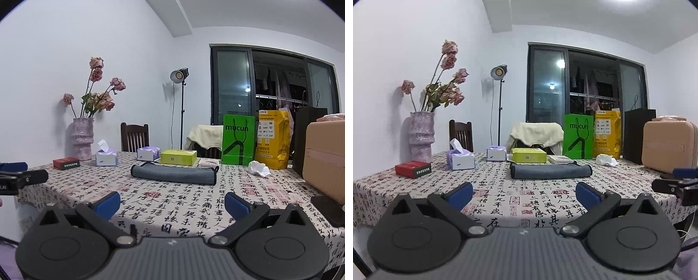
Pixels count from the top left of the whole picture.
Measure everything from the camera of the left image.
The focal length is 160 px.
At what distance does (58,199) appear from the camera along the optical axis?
0.357 metres

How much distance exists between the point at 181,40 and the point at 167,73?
76.1cm

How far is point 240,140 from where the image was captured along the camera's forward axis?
0.785m

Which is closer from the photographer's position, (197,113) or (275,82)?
(197,113)

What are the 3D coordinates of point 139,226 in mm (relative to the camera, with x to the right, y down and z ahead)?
(-61, 131, 270)

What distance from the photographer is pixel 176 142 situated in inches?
85.24

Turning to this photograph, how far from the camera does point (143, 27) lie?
1334 mm

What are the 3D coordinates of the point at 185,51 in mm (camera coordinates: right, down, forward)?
(196, -1631, 2142)

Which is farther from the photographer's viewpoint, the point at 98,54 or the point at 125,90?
the point at 125,90

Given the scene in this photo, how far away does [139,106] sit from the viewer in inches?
59.12

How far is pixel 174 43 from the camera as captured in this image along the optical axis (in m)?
2.167

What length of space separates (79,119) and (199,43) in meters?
2.255

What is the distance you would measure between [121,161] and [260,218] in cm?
80.4

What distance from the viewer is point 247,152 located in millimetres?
783

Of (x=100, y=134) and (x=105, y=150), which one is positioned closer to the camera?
(x=105, y=150)

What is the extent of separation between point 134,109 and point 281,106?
290.2 cm

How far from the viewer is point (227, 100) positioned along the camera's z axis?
2.181m

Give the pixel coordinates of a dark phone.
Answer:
[329,210]
